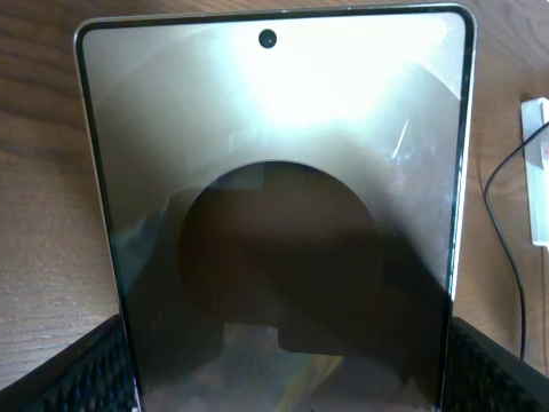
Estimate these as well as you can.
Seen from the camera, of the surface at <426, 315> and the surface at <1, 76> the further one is the surface at <1, 76>.
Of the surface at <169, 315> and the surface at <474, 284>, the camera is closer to the surface at <169, 315>.
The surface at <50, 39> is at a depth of 196mm.
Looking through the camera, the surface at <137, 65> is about 75mm away.
